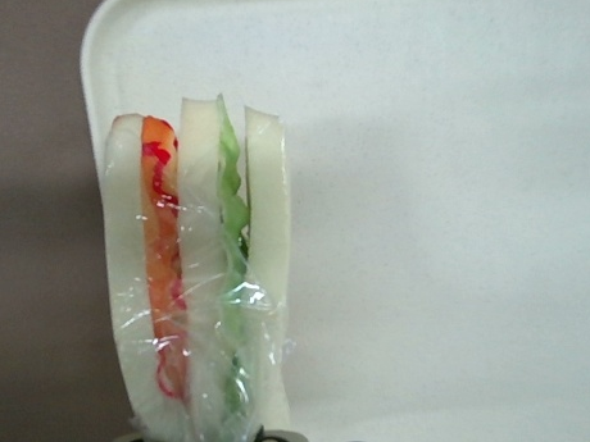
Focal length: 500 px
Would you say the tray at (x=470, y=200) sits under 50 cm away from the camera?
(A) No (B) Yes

(B)

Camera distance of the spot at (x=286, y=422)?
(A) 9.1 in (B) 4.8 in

(A)

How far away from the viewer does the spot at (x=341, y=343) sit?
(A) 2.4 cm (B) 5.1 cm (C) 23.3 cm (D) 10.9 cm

(C)

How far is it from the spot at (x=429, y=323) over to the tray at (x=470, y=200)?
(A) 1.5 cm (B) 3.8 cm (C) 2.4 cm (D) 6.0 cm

(D)

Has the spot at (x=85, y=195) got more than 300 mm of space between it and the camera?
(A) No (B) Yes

(A)

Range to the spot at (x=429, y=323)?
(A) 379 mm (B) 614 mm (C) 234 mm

(C)

